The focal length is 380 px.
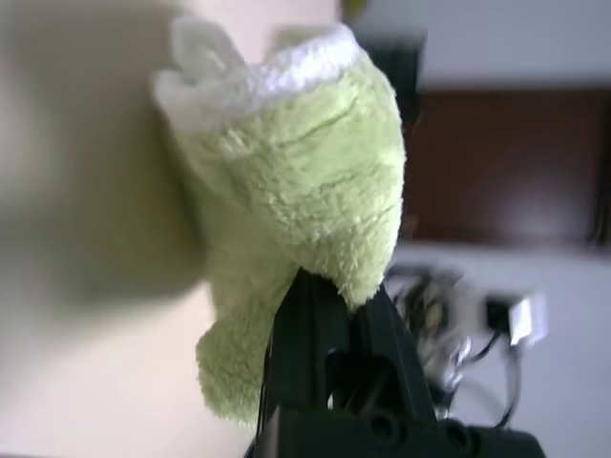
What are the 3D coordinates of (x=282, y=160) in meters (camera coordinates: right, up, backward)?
(-0.005, 0.016, -0.087)

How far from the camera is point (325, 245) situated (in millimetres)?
94

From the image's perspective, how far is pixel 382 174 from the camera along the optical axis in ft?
0.304

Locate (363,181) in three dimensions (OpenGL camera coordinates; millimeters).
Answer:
(14, 12, -91)

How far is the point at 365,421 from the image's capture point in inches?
2.39

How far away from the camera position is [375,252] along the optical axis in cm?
9.3

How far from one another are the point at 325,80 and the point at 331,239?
38 mm

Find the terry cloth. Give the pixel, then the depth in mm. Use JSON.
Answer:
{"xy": [295, 181], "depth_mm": 89}

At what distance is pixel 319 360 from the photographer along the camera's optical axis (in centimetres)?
7.6

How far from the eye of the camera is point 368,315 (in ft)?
0.288

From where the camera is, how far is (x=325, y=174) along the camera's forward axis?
89mm

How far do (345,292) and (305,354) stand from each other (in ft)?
0.068

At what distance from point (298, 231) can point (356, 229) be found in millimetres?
14

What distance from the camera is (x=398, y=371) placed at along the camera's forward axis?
77mm

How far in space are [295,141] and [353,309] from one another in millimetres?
43
